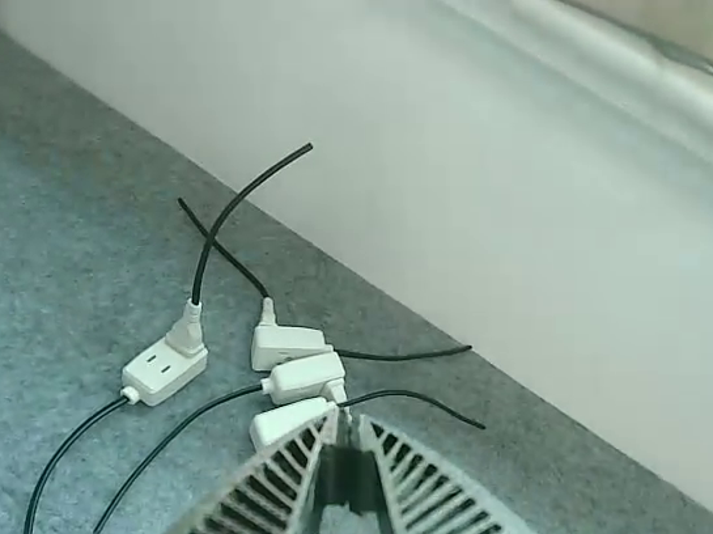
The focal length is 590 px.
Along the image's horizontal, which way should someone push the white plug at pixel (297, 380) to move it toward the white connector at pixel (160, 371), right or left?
left
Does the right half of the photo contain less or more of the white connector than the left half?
less
